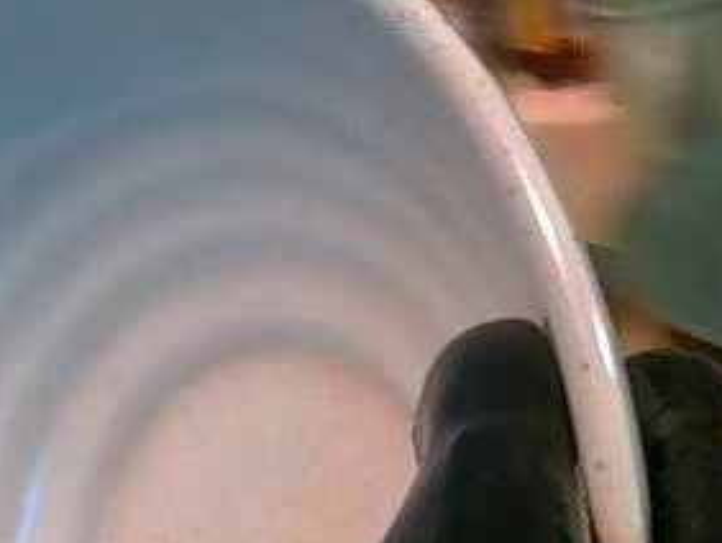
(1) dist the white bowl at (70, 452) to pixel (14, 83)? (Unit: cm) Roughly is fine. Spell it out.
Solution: Five centimetres.
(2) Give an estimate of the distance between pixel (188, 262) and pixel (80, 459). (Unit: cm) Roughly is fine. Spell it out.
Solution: Four centimetres.
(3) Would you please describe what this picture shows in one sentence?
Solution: A close-up view shows dark gripper fingers on either side of the rim of a pale, speckled bowl with rings on its inside, against a blurry background.
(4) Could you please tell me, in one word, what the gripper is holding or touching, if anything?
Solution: Bowl
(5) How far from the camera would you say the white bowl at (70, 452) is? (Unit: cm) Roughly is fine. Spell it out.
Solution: Sixteen centimetres.
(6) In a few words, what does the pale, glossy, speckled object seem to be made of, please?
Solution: Glazed ceramic, it seems
